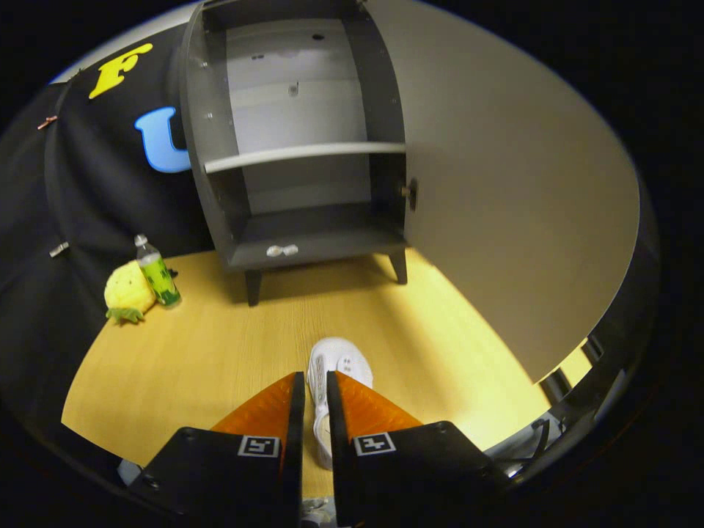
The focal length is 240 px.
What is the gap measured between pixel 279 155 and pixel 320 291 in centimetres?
33.4

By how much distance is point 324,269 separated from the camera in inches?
23.69

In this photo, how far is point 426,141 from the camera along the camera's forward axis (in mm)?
301

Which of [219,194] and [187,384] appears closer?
[187,384]

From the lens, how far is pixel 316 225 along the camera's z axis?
1.864ft

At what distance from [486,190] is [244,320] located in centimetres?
48.0

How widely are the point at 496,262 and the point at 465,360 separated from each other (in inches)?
9.11

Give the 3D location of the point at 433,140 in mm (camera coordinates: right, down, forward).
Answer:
(123, -197, 283)

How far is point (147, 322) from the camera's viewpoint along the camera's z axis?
1.307 ft

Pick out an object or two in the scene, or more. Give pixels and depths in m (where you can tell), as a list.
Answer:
- white shoe (340, 363): 0.299 m
- shoe cabinet (299, 146)
- bottle (157, 271): 0.406 m
- bottom board (318, 248): 0.454 m
- wooden worktop (218, 353): 0.357 m
- yellow plush toy (128, 292): 0.371 m

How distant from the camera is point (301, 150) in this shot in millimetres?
328

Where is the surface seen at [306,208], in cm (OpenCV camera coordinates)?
(-13.1, -19.1, 69.4)

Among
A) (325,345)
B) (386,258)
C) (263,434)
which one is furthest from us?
(386,258)

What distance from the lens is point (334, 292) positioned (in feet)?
1.727

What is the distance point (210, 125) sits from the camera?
31.0cm

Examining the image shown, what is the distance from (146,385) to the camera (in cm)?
25.7

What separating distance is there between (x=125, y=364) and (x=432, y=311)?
658 mm
